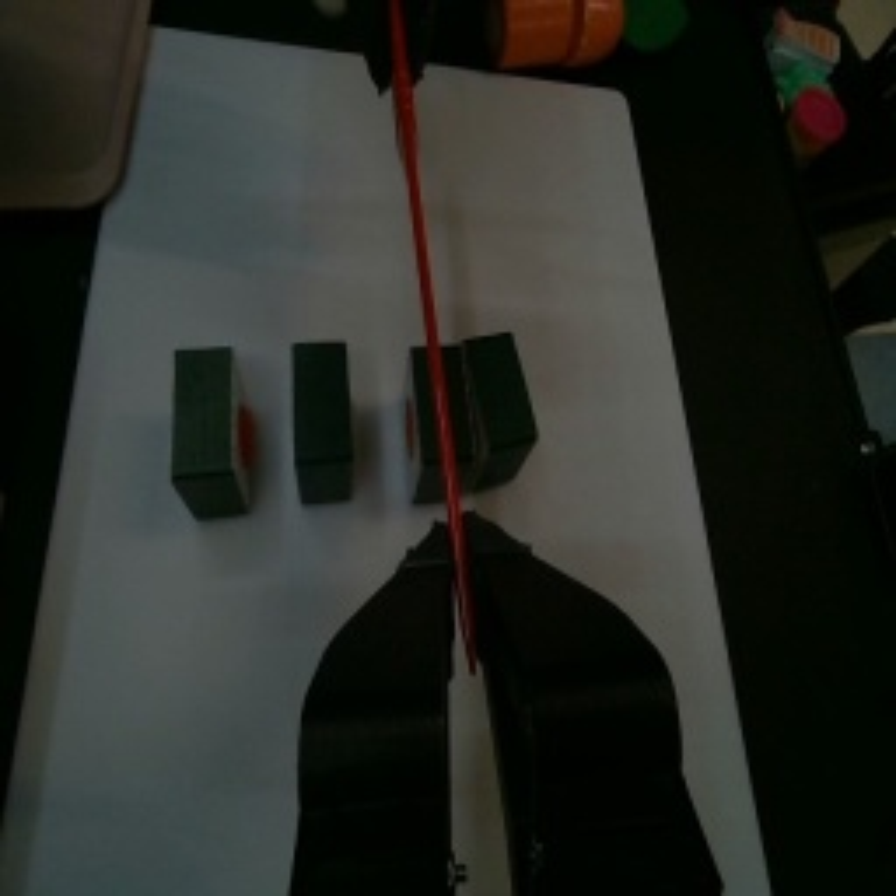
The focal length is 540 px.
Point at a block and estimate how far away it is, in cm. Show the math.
Pixel: (323, 400)
Edge pixels: (294, 424), (350, 422)
Span in the image = sqrt((350 - 294)^2 + (424 - 422)^2) = 56 px
Real span: about 1.8 cm
Depth = focal length * real span / span in the image = 540 * 1.8 / 56 = 17.4 cm
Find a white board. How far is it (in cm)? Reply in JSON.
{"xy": [260, 211], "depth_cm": 23.9}
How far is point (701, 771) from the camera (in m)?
0.199
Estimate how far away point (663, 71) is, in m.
0.304
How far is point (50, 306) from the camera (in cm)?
21.4
